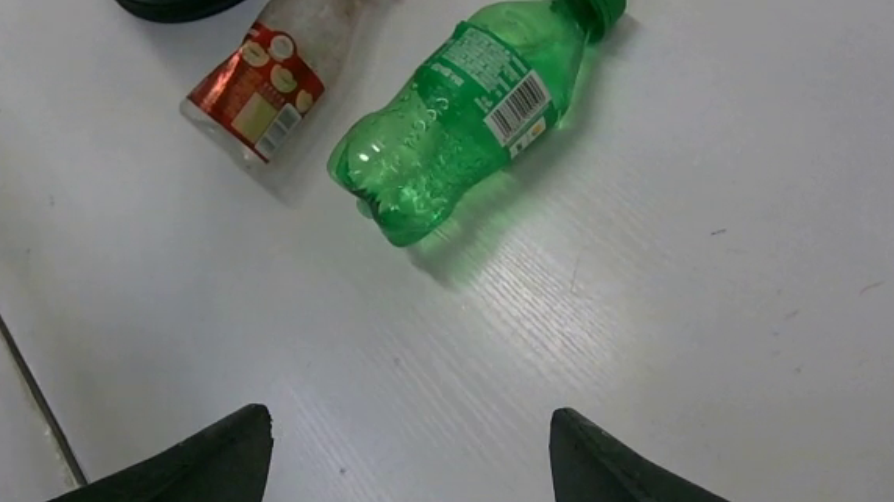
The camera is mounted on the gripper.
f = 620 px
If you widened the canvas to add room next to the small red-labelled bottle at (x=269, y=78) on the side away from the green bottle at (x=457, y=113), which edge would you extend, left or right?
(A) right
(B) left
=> (B)
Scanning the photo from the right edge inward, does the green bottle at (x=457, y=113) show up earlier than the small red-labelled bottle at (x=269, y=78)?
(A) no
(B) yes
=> (B)
